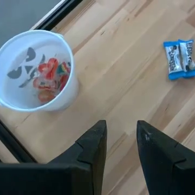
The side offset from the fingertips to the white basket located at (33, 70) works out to 17.4 cm to the left.
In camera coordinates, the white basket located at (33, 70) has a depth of 38.5 cm.
